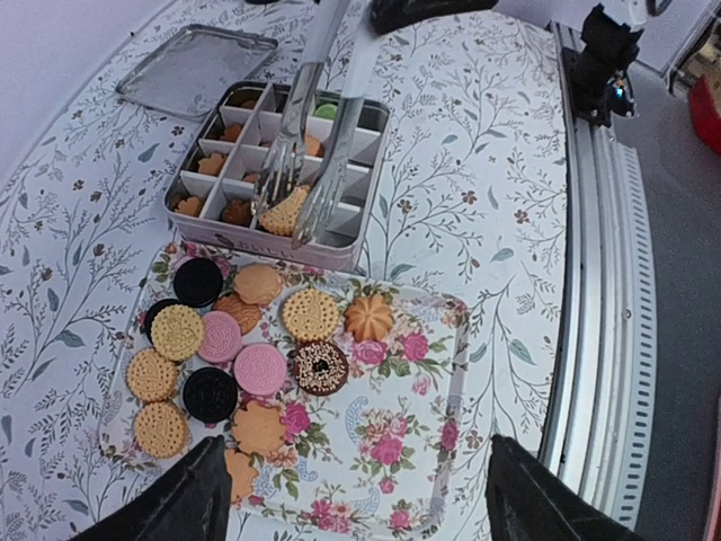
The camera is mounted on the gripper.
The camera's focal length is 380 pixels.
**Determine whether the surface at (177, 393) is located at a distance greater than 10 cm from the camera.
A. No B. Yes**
B. Yes

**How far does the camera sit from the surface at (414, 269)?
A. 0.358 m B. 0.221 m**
A. 0.358 m

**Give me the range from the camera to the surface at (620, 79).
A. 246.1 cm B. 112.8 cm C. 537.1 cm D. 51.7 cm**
D. 51.7 cm

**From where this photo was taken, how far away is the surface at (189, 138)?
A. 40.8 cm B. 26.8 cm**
A. 40.8 cm

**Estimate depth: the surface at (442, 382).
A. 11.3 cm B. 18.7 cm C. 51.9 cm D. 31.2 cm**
D. 31.2 cm

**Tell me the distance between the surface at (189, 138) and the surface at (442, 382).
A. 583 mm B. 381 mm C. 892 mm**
B. 381 mm

